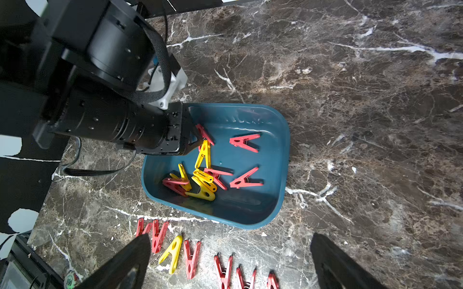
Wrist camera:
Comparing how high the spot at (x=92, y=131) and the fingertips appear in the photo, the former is higher.
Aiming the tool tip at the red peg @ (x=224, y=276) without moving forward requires 1 cm left and 20 cm down.
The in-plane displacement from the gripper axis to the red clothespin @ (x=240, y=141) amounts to 2 cm right and 3 cm down.
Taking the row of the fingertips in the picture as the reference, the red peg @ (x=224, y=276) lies below it.
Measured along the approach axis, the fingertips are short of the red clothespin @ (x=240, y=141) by 21 cm.
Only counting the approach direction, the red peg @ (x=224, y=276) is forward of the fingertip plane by 9 cm.
